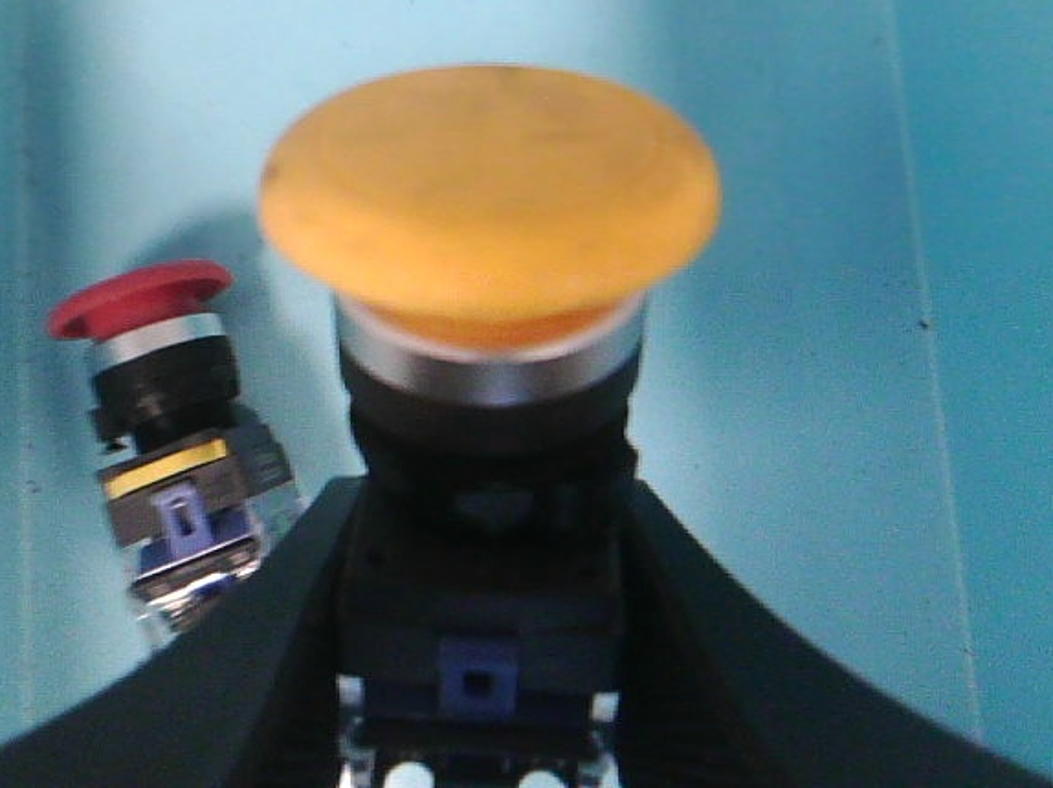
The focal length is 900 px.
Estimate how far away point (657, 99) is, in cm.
23.6
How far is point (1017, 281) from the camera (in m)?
0.190
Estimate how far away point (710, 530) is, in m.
0.227
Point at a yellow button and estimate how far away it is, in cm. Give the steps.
Position in the image: (487, 197)
Edge pixels: (261, 201), (718, 201)
Size in pixels = 718 - 261 = 457 px
Real size ~ 4.5 cm
Distance from the camera = focal length * real size / size in pixels = 900 * 4.5 / 457 = 8.9 cm
